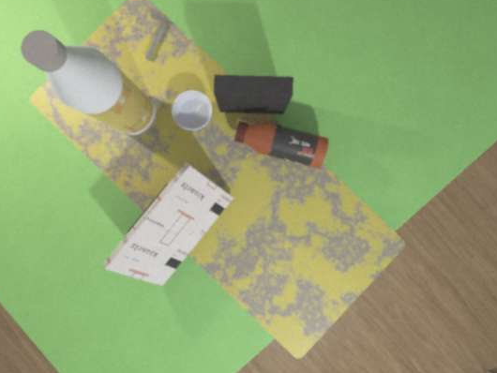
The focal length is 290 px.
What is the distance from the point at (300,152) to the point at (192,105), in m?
0.177 meters
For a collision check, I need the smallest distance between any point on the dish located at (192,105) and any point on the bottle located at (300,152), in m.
0.042 meters
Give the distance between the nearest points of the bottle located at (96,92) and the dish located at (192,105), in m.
0.030 meters
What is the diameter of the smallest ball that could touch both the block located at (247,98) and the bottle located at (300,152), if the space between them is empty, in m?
0.018 meters
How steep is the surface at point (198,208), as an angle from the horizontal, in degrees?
44°
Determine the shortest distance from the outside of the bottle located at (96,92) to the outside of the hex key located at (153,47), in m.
0.051 meters
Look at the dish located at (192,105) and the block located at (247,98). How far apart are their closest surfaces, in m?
0.010 meters
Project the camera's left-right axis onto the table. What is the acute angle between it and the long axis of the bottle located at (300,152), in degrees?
15°
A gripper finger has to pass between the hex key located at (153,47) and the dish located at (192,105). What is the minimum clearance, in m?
0.080 meters
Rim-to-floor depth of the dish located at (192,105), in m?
0.018 meters
